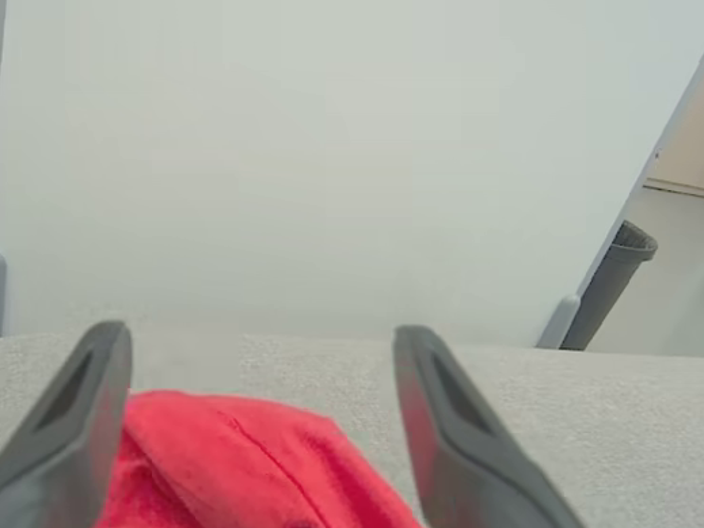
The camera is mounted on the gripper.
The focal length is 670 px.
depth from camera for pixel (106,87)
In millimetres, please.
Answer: 701
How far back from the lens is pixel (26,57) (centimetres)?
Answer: 65.0
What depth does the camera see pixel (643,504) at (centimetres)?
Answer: 46.9
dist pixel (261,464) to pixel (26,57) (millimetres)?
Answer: 618
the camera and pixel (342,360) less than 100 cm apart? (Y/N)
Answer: Y
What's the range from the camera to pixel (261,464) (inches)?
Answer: 7.6
